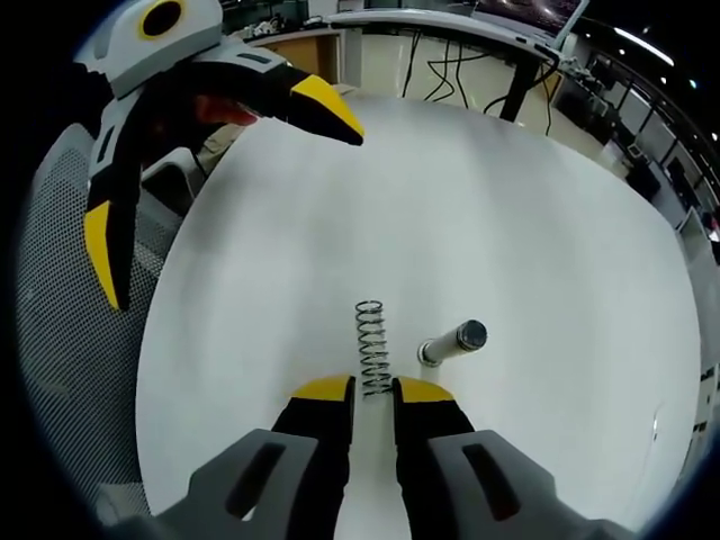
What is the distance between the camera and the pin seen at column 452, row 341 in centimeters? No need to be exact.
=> roughly 9 cm
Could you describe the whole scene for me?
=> This is a wide-angle view of a white table in an indoor workspace, with a coiled metal spring and a short metal cylinder lying on it. Two grippers with black and yellow fingers are in view, one at the bottom near the spring and one at the upper left. Around the table there are a grey mesh surface, dangling black cables and a room with bright ceiling lights.
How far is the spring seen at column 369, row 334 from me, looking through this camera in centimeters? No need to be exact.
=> roughly 14 cm
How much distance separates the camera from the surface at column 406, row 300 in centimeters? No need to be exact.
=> roughly 15 cm
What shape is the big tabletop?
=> It looks rounded, with curved edges, though the wide-angle lens may be bending them.
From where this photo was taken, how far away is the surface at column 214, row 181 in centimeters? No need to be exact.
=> roughly 19 cm
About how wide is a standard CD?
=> About 12 centimetres.
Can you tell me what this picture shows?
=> A gripper with yellow-tipped fingers is reaching toward a metal spring on a white table, with a small metal cylinder beside it and another gripper at the upper left.
